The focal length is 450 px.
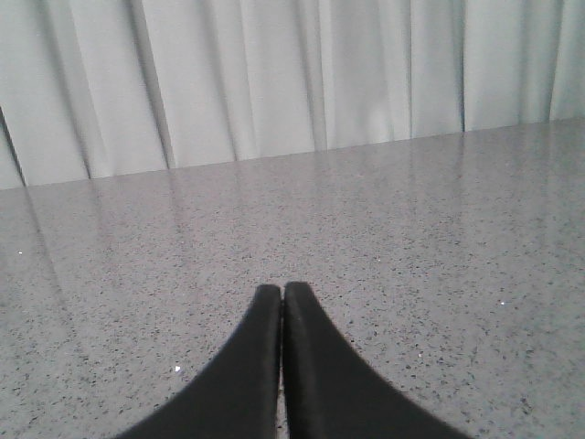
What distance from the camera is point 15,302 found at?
40.0cm

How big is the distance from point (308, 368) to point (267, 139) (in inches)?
27.47

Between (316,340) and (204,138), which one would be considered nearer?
(316,340)

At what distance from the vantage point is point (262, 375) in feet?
0.247

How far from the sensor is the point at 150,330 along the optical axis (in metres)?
0.335

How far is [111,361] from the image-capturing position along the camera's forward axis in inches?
12.07

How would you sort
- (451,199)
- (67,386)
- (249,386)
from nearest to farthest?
(249,386), (67,386), (451,199)

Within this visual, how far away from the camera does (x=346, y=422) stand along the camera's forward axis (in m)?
0.061

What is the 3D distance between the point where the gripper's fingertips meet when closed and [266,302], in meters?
0.019

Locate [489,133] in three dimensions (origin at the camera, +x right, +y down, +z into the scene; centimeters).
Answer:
(34.4, -10.7, 74.8)

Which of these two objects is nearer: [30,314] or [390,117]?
[30,314]

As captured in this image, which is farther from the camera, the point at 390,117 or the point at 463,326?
the point at 390,117

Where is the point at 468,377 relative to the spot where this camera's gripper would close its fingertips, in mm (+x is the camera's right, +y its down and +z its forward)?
(106, 71, 136)

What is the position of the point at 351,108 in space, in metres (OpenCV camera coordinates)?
(0.118, -0.149, 0.754)

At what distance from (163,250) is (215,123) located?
1.105 ft

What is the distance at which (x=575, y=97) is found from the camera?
77.1 cm

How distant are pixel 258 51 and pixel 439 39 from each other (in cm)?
28.9

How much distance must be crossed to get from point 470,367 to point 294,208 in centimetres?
29.6

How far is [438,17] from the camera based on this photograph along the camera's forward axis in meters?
0.714

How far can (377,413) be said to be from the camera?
6.4 cm

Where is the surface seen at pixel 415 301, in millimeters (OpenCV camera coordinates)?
(98, 75, 330)

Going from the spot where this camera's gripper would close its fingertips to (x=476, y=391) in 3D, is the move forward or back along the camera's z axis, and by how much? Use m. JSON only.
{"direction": "forward", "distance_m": 0.125}

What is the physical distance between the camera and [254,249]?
17.43 inches

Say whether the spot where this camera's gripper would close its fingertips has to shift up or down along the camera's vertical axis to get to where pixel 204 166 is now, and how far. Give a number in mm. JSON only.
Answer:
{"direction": "up", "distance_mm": 82}

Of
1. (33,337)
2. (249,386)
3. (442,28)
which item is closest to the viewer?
(249,386)

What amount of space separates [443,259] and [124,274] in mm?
286

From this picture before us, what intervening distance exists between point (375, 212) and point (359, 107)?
0.315 m
